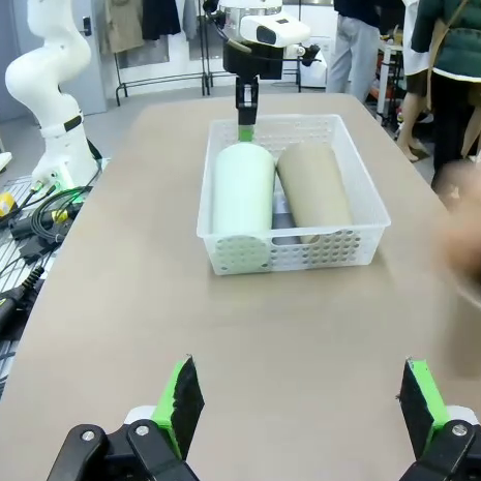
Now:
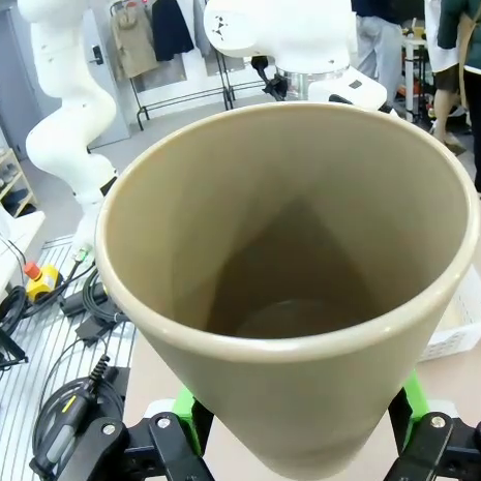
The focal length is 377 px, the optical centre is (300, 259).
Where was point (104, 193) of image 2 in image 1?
[67, 130]
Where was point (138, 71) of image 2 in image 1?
[123, 47]
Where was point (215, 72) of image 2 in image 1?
[197, 58]
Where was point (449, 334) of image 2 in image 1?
[339, 228]
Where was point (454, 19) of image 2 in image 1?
[429, 24]
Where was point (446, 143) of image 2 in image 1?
[410, 146]
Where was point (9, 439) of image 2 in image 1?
out of view
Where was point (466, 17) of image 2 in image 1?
[440, 22]
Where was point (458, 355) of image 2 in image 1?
[357, 268]
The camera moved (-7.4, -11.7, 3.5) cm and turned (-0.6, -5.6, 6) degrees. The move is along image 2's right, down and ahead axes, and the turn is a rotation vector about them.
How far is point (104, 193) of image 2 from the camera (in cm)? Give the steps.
Match in image 1: (67, 130)
Lens distortion: too large to triangulate
Depth by eye ≈ 75.7 cm
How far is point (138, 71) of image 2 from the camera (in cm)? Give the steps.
Match in image 1: (123, 47)
Lens distortion: too large to triangulate
Depth by eye ≈ 315.8 cm
